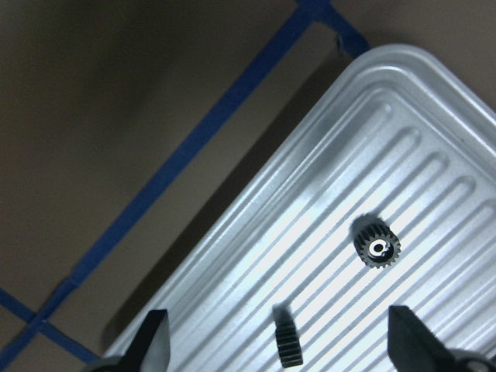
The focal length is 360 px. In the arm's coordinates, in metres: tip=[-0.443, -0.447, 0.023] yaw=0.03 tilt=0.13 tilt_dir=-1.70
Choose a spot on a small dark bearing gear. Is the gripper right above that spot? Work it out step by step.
Small dark bearing gear: at (376, 248)
Where the gripper would land: (271, 266)
Error right in the picture ≈ 0.056 m
Error up in the picture ≈ 0.012 m
Picture right, in the arm's axes = (cos(yaw), sin(yaw)) = (cos(0.03), sin(0.03)) = (1.000, 0.030)
Picture up, in the arm's axes = (-sin(yaw), cos(yaw)) = (-0.030, 1.000)
Move = error right × picture right + error up × picture up = 0.056 × (1.000, 0.030) + 0.012 × (-0.030, 1.000) = (0.056, 0.014) m
Target = tip + move = (-0.443, -0.447) + (0.056, 0.014) = (-0.387, -0.433) m
Length of the move = √(0.056² + 0.014²) = 0.058 m
Lined up (within 0.02 m)? 0.058 ≥ 0.02, so no
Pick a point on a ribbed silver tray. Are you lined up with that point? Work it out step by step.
Ribbed silver tray: at (256, 256)
Where the gripper would land: (271, 266)
Error right in the picture ≈ -0.009 m
Error up in the picture ≈ 0.006 m
Picture right, in the arm's axes = (cos(yaw), sin(yaw)) = (cos(0.03), sin(0.03)) = (1.000, 0.030)
Picture up, in the arm's axes = (-sin(yaw), cos(yaw)) = (-0.030, 1.000)
Move = error right × picture right + error up × picture up = -0.009 × (1.000, 0.030) + 0.006 × (-0.030, 1.000) = (-0.009, 0.006) m
Target = tip + move = (-0.443, -0.447) + (-0.009, 0.006) = (-0.452, -0.441) m
Length of the move = √((-0.009)² + 0.006²) = 0.011 m
Lined up (within 0.02 m)? 0.011 < 0.02, so yes
